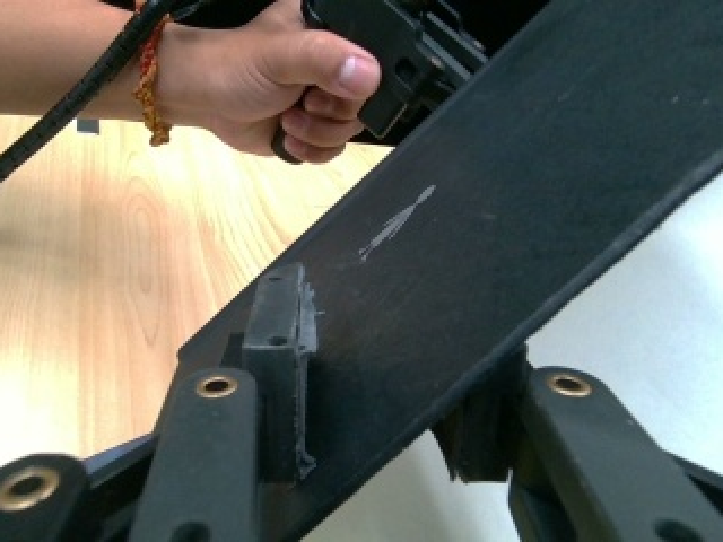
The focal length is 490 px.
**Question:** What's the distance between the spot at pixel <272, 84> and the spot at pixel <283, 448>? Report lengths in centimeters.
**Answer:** Approx. 19.6 centimeters

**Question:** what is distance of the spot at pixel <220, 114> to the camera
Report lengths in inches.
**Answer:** Approx. 10.1 inches

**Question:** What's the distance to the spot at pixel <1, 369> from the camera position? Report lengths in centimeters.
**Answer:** Approx. 25.8 centimeters

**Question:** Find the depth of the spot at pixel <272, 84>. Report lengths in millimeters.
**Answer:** Approx. 232 millimeters

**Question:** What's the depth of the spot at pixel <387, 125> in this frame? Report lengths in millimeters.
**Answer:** Approx. 224 millimeters

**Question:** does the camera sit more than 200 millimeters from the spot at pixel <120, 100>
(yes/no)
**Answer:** Yes

